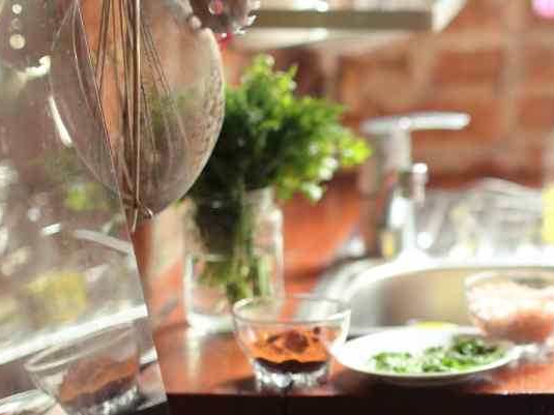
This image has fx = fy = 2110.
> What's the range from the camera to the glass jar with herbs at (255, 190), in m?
1.997 metres.
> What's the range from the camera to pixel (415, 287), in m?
2.414 metres.
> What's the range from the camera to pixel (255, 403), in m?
1.814 metres.
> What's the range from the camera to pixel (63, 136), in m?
1.381 metres.
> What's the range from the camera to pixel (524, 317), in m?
1.936 metres.
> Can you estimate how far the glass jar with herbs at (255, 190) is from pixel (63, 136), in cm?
I get 61.7 centimetres.
